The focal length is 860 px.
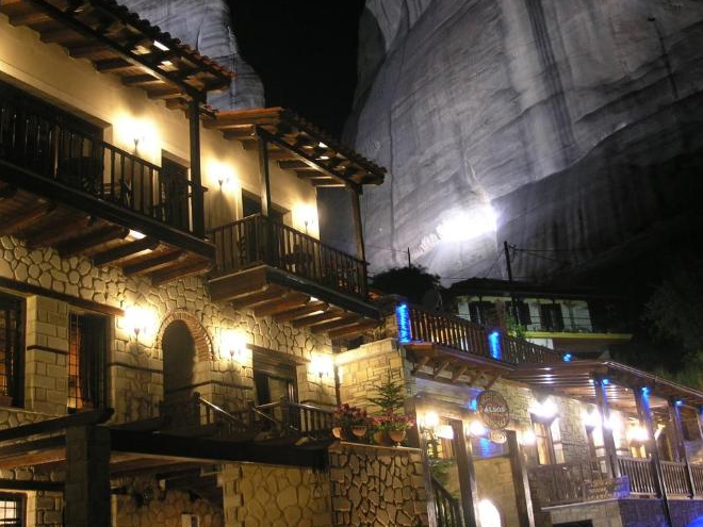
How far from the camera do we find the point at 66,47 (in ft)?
52.6

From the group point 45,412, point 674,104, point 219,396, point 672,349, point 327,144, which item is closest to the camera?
point 45,412

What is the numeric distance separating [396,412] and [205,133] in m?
7.56

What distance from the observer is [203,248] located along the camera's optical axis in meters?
16.0

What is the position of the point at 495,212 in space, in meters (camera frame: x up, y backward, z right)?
(3.65, -60.99, 10.27)

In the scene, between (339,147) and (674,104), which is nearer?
(339,147)

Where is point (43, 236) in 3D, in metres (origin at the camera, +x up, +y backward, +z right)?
(0.44, -14.20, -5.08)

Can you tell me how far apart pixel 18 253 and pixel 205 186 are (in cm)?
527

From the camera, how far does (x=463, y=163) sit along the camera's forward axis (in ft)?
210

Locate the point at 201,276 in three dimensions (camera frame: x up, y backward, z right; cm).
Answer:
(-26, -1769, -307)

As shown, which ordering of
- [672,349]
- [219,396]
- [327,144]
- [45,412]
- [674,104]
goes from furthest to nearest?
[674,104] > [672,349] > [327,144] > [219,396] > [45,412]

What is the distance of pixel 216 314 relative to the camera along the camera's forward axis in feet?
58.5

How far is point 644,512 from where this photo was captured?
73.0 ft

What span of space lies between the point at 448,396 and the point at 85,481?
12849 mm

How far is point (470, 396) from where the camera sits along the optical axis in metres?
22.2

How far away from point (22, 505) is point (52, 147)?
5545 millimetres

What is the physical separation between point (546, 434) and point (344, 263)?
32.1ft

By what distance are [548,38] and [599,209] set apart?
14541 millimetres

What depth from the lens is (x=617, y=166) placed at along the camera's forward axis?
55.5m

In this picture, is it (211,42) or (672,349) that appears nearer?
(672,349)

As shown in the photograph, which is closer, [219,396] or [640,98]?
[219,396]

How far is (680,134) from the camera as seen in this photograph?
5499 cm

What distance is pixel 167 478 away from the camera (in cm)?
1533
